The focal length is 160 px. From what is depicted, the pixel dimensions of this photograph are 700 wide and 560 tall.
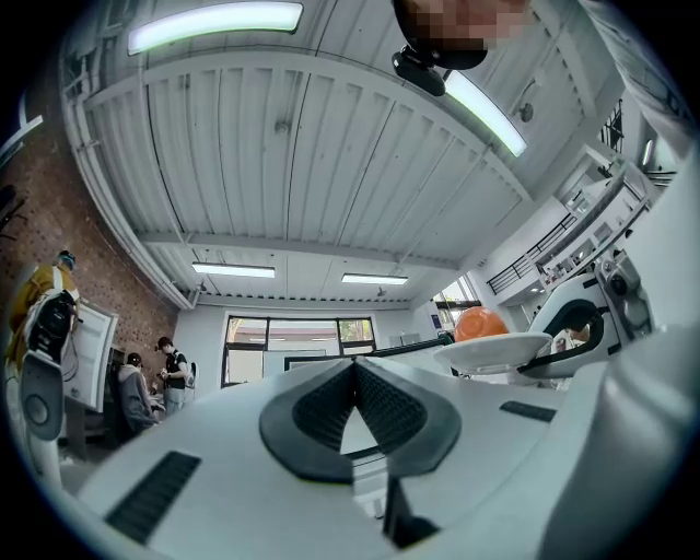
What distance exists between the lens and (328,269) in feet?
9.342

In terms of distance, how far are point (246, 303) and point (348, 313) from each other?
2407 millimetres

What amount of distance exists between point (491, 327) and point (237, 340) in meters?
4.171

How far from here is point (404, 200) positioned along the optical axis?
6.232 feet

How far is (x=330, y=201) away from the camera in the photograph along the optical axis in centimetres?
178.6

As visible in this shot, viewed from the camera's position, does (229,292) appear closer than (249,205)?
No

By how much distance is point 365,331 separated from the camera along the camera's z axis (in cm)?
412.1

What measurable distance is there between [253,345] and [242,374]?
0.677m

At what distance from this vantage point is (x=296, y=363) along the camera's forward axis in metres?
0.645

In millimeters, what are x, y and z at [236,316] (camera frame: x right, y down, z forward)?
(-2634, 869, 3309)

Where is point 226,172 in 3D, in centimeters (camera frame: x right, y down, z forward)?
(-123.5, -106.0, 124.0)

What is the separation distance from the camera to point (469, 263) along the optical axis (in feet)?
9.998

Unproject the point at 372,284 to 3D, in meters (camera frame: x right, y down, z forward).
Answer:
(0.453, 0.131, 3.561)

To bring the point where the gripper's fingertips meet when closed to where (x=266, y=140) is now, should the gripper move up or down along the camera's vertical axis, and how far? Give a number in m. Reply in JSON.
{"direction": "up", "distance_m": 1.281}

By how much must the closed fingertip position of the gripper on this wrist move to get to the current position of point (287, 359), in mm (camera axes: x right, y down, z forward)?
(-283, 291, 531)

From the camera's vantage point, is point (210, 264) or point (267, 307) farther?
point (267, 307)

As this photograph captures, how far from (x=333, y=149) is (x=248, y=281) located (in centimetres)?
260.6

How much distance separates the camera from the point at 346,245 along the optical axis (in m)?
2.408

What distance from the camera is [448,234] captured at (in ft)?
8.172

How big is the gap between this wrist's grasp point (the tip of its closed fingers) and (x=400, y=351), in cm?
71.9

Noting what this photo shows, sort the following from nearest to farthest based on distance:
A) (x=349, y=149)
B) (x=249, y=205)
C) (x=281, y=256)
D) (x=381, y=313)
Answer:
1. (x=349, y=149)
2. (x=249, y=205)
3. (x=281, y=256)
4. (x=381, y=313)

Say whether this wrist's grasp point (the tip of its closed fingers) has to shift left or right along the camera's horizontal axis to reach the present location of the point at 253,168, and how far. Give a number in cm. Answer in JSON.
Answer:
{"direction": "left", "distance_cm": 96.5}

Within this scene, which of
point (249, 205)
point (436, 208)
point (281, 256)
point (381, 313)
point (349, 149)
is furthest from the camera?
point (381, 313)

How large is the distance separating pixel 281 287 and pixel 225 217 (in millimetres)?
1728

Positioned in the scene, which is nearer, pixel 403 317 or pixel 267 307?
pixel 267 307

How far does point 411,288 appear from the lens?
4.038m

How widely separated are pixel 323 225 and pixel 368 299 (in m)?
2.574
